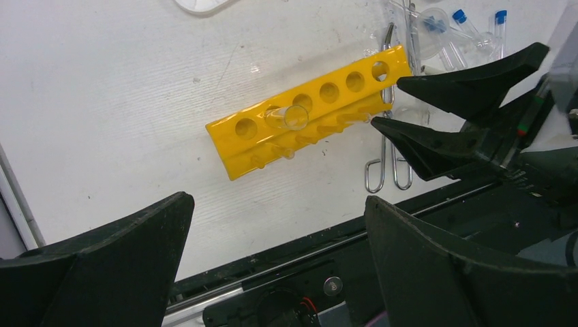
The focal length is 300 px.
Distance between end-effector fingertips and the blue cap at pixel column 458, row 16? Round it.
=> Something like 44 centimetres.
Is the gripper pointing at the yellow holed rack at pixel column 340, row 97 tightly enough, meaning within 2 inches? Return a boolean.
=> False
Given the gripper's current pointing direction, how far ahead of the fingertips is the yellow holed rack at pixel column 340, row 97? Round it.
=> Approx. 17 centimetres.
